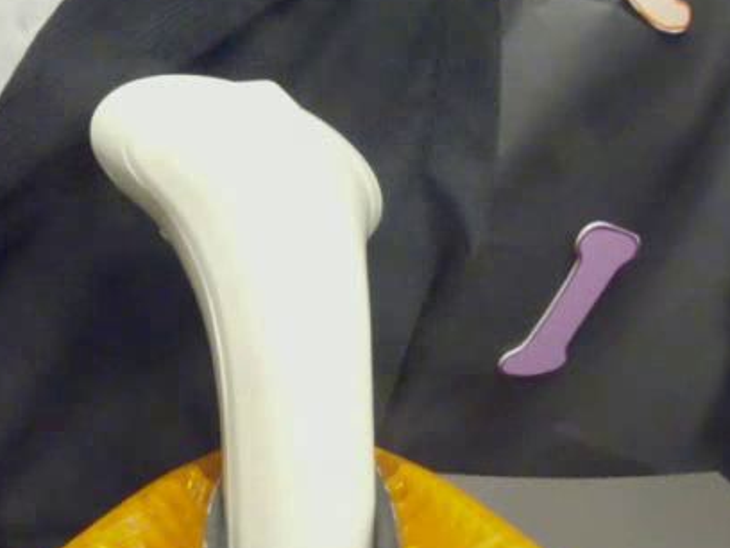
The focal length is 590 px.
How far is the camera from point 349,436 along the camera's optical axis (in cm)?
11.9

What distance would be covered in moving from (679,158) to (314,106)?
2.608 ft

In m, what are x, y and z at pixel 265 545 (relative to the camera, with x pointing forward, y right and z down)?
(0.105, -0.019, 0.063)

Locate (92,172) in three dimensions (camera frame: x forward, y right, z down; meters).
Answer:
(0.202, -0.103, -0.043)

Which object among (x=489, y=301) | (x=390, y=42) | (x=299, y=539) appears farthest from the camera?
(x=489, y=301)

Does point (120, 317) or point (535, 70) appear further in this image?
point (535, 70)

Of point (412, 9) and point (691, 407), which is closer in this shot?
point (412, 9)

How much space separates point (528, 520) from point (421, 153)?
16.53 inches

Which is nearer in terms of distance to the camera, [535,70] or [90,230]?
[90,230]

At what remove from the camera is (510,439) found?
94.2cm

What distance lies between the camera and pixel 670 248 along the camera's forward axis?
2.879ft

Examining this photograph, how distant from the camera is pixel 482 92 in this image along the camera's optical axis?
0.266m

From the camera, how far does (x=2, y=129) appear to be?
178mm

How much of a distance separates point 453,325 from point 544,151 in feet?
1.004

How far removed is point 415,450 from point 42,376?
2.500ft

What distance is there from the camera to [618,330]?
905mm

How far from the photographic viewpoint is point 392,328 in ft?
0.836

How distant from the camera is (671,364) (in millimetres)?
920

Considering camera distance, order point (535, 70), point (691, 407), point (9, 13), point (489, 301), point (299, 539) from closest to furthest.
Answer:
point (299, 539) → point (9, 13) → point (535, 70) → point (489, 301) → point (691, 407)

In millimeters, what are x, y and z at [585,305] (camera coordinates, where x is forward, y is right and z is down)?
(881, 350, 60)

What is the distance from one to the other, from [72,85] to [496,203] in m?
0.656

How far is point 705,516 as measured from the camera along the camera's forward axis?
52.2 centimetres

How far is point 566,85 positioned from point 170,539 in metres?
0.780
